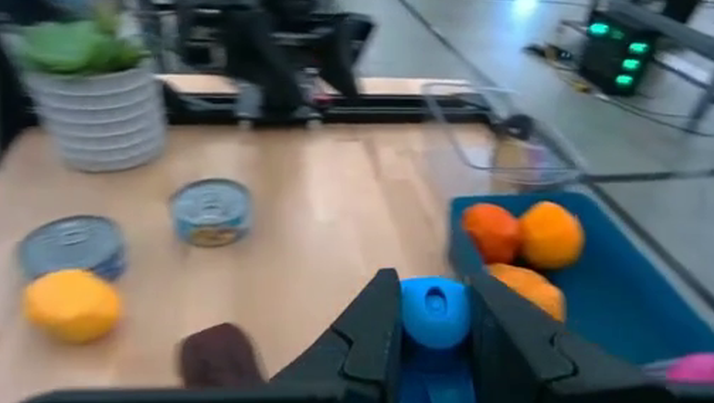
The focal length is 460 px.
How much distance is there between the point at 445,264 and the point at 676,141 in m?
2.956

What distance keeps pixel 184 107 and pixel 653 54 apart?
346.9cm

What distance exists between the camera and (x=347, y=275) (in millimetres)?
498

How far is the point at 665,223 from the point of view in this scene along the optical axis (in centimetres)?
203.1

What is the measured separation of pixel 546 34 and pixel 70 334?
15.061ft

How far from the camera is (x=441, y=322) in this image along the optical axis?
9.2cm

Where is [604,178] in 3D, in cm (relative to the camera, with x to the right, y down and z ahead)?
(130.0, -12.4, 232.1)

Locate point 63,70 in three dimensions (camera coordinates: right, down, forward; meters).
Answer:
(-0.324, -0.145, 0.534)

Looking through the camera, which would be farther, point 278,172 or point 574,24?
point 574,24

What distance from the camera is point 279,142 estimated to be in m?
0.709

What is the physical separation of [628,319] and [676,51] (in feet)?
12.015

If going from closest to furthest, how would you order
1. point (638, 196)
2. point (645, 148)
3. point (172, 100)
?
point (172, 100) < point (638, 196) < point (645, 148)

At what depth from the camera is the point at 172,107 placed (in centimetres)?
71.1

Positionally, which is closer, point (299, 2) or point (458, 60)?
point (299, 2)

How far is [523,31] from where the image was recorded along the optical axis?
4258mm

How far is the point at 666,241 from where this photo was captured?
6.308 ft

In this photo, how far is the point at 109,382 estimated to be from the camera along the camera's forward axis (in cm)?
38.4

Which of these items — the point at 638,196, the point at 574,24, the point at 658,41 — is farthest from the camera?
the point at 574,24

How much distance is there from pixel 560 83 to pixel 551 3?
80.74 inches

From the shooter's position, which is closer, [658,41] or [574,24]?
[658,41]

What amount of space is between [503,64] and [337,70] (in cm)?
346.1

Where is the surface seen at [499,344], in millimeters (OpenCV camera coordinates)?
(24, 24, 75)

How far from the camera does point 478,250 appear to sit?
477 millimetres
